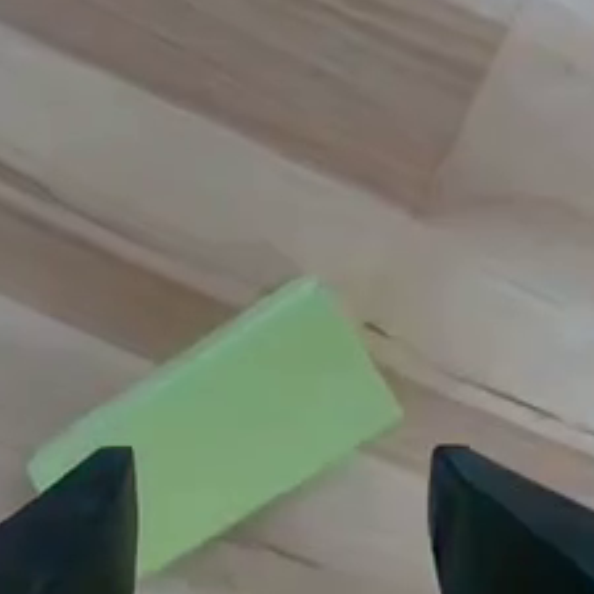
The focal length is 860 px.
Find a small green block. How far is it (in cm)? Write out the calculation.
Location: (223, 429)
Opposite edges: (167, 363), (262, 509)
Span in pixels = √((262 − 167)² + (509 − 363)²) = 174 px
Real span ≈ 3.2 cm
Distance = focal length × real span ÷ span in pixels = 860 × 3.2 ÷ 174 = 15.8 cm
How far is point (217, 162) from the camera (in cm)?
15.5
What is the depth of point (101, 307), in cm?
16.0
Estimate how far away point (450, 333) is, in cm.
16.3
